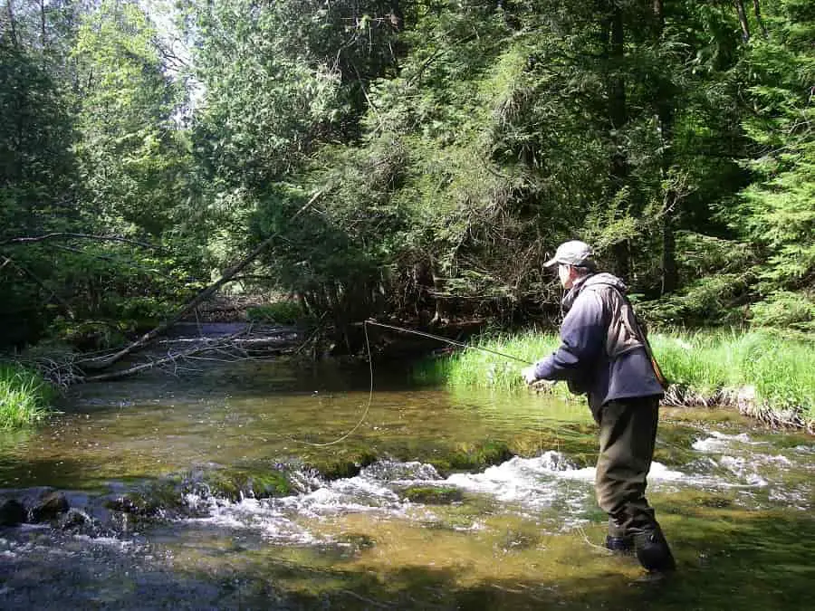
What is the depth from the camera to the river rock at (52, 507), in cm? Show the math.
Opposite edges: (31, 516), (67, 498)
Physical size parallel to the image plane ≈ 32.1 cm
Size in pixels = √((67 − 31)² + (516 − 498)²) = 40 px
Focal length ≈ 720 px
Depth = focal length × physical size ÷ size in pixels = 720 × 32.1 ÷ 40 = 577.8 cm
